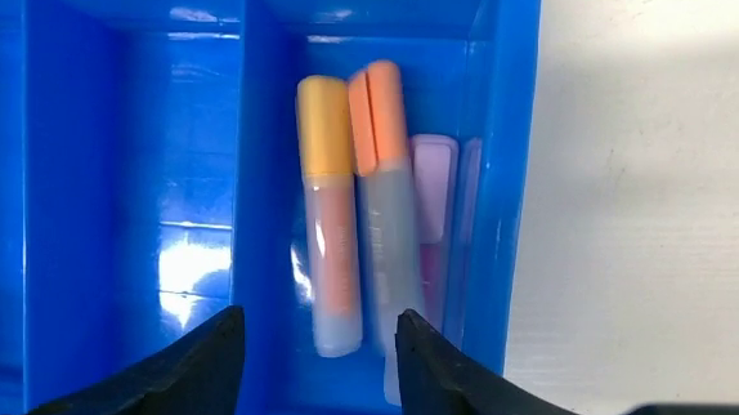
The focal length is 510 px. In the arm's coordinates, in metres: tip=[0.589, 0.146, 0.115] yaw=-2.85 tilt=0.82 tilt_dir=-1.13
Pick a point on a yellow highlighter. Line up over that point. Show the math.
Yellow highlighter: at (325, 139)
Where the gripper would land: (348, 292)
Gap right in the picture ≈ -0.010 m
Gap up in the picture ≈ 0.061 m
Picture right, in the arm's axes = (cos(yaw), sin(yaw)) = (cos(-2.85), sin(-2.85)) = (-0.958, -0.287)
Picture up, in the arm's axes = (-sin(yaw), cos(yaw)) = (0.287, -0.958)
Move = gap right × picture right + gap up × picture up = -0.010 × (-0.958, -0.287) + 0.061 × (0.287, -0.958) = (0.027, -0.056) m
Goal = tip + move = (0.589, 0.146) + (0.027, -0.056) = (0.616, 0.090) m
Distance to move = √(0.027² + (-0.056)²) = 0.062 m
Lined up before moving (within 0.02 m)? 0.062 ≥ 0.02, so no
